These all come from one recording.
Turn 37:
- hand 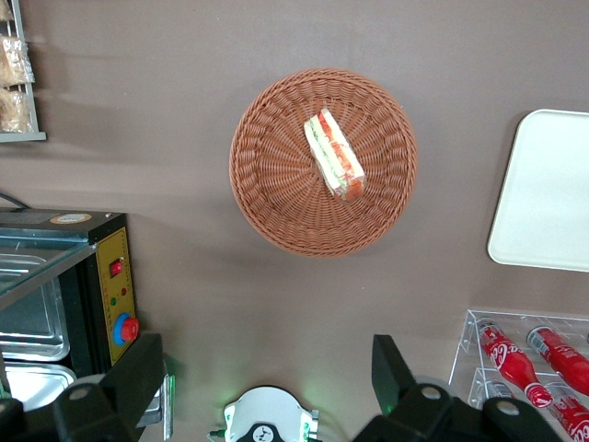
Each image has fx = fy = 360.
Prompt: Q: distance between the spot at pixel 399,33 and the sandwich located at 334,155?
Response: ~23 cm.

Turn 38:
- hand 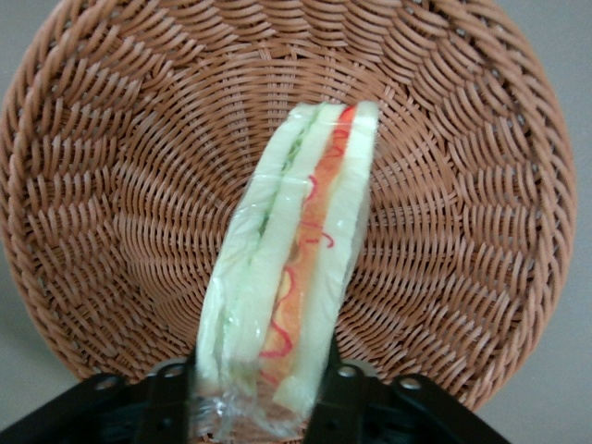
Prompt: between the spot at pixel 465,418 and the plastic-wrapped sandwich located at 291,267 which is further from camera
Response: The plastic-wrapped sandwich located at 291,267.

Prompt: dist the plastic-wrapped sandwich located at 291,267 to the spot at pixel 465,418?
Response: ~7 cm.

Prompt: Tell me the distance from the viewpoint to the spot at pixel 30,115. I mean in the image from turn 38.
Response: ~17 cm.

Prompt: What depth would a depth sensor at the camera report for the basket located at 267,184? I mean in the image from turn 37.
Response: ~61 cm.

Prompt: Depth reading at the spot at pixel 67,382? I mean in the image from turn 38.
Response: ~30 cm.

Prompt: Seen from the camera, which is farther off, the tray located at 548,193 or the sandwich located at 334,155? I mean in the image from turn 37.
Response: The tray.

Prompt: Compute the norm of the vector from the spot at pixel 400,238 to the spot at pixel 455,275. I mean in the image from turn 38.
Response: ~4 cm.

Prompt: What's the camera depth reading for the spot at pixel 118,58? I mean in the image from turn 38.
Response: ~18 cm.

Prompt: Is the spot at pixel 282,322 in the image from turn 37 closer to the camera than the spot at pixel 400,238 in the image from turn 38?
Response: Nope.

